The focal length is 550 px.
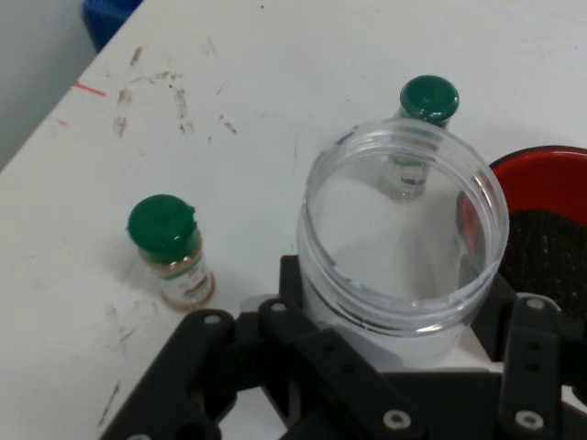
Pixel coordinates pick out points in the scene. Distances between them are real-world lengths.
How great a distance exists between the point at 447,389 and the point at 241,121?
38.5 cm

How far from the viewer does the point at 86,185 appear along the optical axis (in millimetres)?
442

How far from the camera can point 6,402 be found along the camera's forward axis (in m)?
0.361

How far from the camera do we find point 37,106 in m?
0.653

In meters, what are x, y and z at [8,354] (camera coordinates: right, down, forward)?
(-0.192, 0.091, 0.377)

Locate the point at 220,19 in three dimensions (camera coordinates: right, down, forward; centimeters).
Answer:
(-7.0, -19.1, 53.4)

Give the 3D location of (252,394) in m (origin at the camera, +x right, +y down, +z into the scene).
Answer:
(-0.027, 0.115, 0.363)

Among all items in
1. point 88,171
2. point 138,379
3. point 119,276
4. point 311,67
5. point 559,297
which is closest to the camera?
point 559,297

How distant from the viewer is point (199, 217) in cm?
42.7

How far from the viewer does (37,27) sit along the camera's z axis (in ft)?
2.007

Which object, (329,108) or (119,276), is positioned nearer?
(119,276)

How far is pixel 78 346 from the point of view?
14.92 inches

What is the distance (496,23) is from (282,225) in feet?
0.969

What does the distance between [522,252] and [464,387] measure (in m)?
0.277

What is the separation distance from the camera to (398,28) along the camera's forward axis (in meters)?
0.526

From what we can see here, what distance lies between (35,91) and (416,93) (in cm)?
48.0

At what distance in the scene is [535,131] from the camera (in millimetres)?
466

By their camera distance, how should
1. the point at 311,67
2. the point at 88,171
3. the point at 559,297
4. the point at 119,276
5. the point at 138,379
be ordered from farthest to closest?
the point at 311,67 → the point at 88,171 → the point at 119,276 → the point at 138,379 → the point at 559,297

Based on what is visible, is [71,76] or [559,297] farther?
[71,76]

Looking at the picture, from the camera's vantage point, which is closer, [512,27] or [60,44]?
[512,27]

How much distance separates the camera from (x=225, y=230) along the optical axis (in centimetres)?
42.2

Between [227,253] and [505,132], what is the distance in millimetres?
252

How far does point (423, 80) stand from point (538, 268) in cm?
14.0
